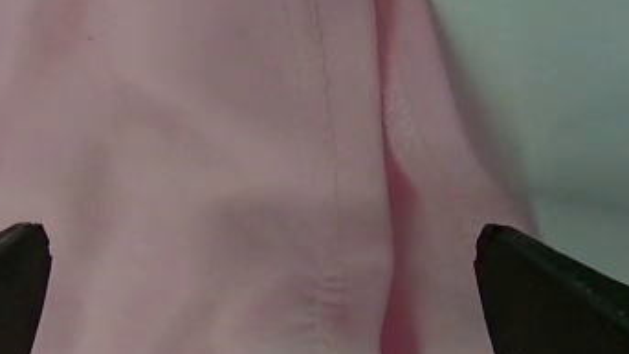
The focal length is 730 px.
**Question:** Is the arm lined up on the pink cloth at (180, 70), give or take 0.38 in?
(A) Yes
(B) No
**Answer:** B

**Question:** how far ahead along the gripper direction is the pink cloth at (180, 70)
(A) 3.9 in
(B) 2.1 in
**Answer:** B

